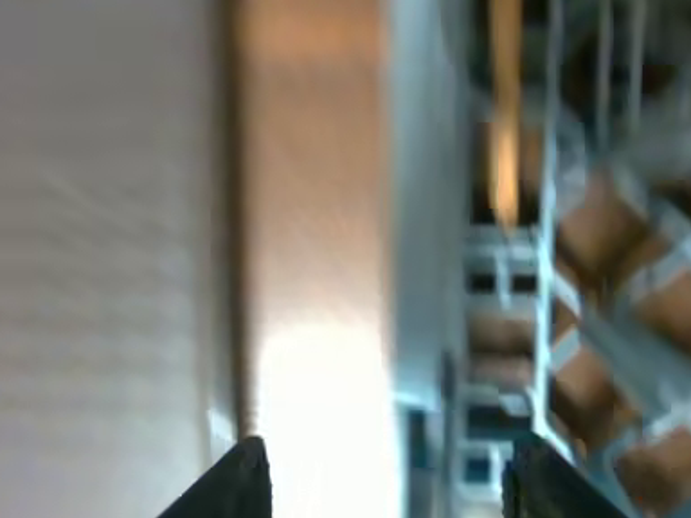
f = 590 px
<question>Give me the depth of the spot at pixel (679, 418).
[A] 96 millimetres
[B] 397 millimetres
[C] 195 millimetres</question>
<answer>[C]</answer>
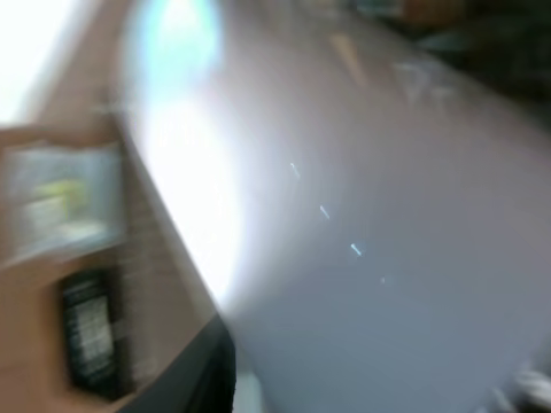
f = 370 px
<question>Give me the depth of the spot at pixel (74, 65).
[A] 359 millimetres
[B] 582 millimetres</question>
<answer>[B]</answer>
